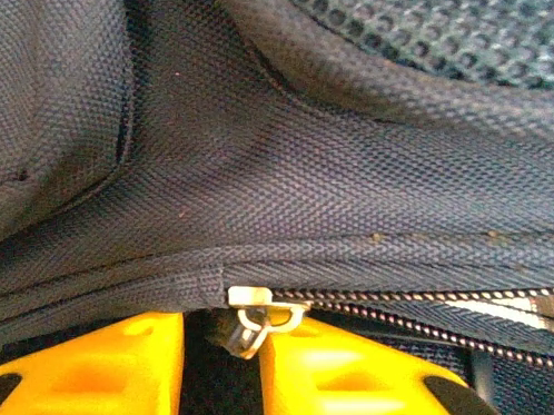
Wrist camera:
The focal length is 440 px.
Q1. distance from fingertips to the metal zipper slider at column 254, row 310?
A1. 1.9 cm

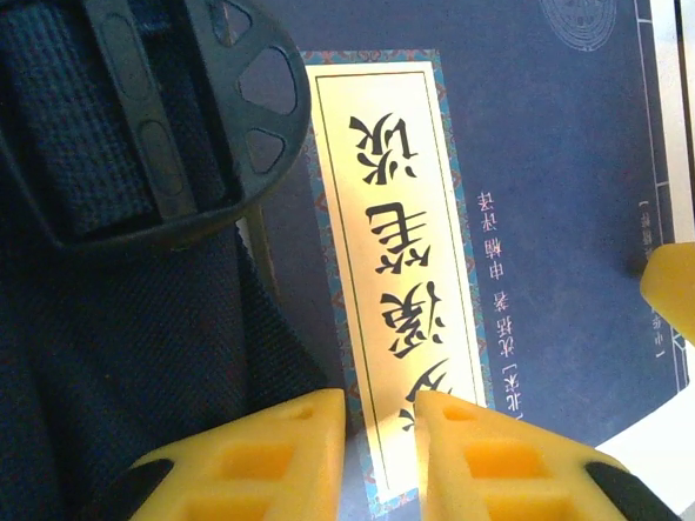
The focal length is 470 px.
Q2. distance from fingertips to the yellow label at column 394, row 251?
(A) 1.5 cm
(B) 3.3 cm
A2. B

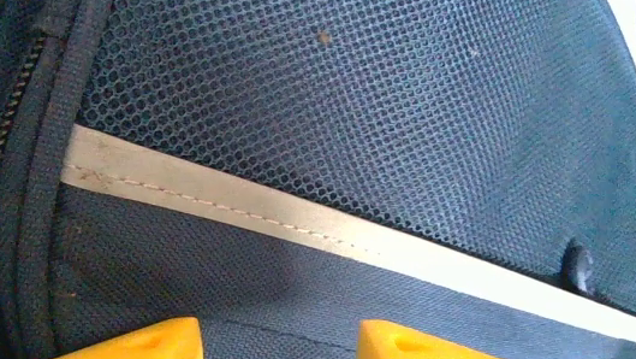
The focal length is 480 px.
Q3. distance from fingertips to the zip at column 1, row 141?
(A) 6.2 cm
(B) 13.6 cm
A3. A

